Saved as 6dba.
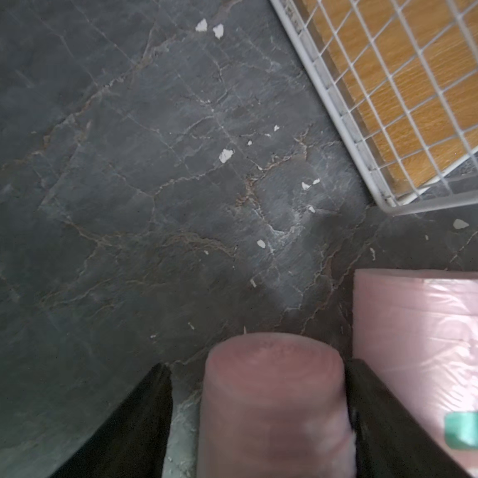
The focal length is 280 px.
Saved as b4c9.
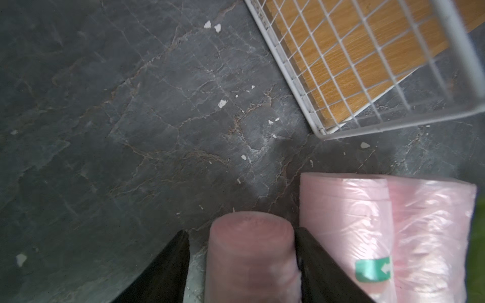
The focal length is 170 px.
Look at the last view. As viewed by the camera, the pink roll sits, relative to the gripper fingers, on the right.
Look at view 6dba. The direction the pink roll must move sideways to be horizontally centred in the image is left.
